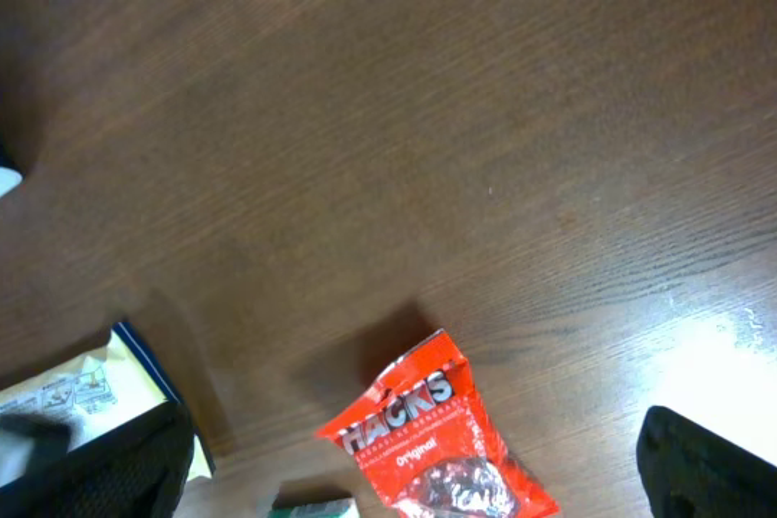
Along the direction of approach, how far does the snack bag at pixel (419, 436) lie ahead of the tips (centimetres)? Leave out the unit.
16
